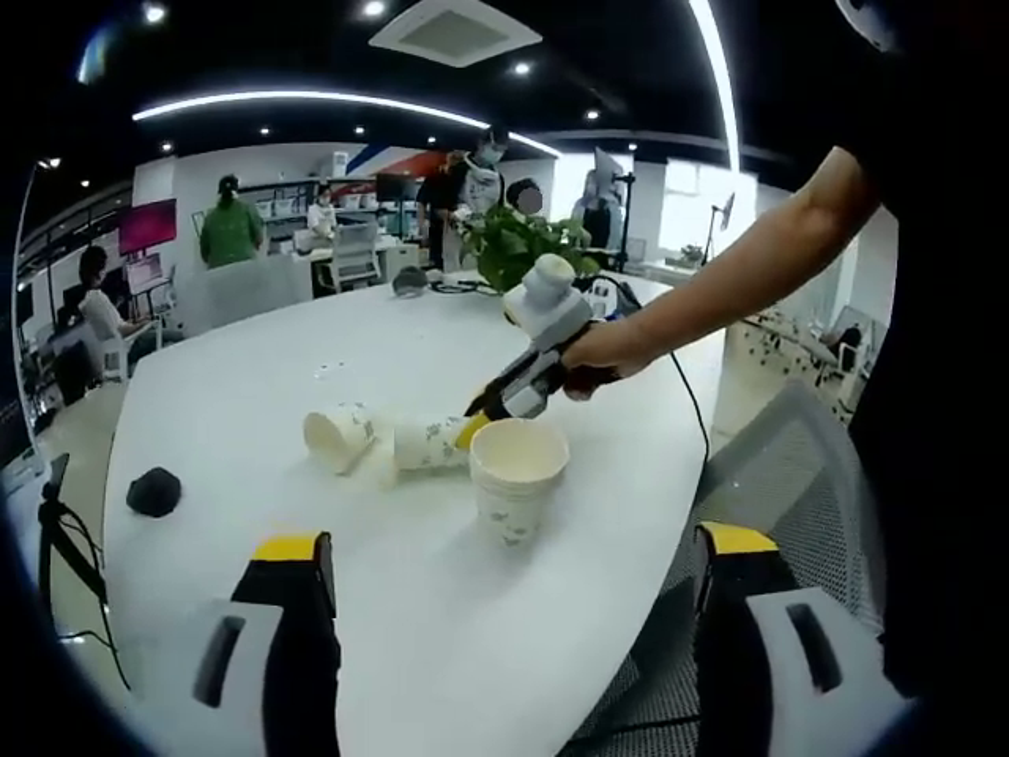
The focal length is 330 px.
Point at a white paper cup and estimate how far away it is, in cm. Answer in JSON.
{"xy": [521, 456], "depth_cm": 26.0}
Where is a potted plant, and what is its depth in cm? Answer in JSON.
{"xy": [506, 240], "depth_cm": 79.6}
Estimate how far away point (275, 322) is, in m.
0.776
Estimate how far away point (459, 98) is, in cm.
342.9
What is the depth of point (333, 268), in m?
2.597
